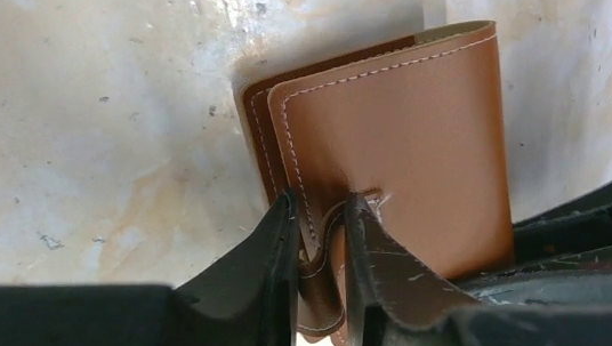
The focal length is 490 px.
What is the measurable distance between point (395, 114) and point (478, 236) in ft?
0.183

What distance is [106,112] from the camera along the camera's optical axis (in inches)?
4.96

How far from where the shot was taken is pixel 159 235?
146 millimetres

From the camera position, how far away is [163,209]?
143 mm

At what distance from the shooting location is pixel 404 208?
154 millimetres

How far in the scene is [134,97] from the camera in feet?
0.419

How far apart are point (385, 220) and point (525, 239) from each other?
60mm

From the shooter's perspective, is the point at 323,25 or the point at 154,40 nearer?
the point at 154,40

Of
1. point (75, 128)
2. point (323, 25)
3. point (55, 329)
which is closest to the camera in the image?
point (55, 329)

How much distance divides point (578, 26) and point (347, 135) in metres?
0.130

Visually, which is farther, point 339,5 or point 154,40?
point 339,5

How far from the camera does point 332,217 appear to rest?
0.146m

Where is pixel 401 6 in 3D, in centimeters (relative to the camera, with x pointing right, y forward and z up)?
(3.1, 15.5, 5.4)

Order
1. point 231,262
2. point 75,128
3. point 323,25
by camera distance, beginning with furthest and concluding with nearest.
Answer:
1. point 323,25
2. point 75,128
3. point 231,262

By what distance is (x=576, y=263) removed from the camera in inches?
6.23

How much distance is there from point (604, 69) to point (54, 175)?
22.7 centimetres

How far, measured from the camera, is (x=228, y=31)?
5.22 inches

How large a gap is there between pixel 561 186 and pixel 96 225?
0.207 m

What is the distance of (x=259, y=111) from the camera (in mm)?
139

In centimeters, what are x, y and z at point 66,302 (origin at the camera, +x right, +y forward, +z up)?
(-1.6, 3.4, -0.9)

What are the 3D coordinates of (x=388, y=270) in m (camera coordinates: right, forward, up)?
(0.015, 0.088, -0.017)

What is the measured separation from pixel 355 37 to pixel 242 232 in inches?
2.80
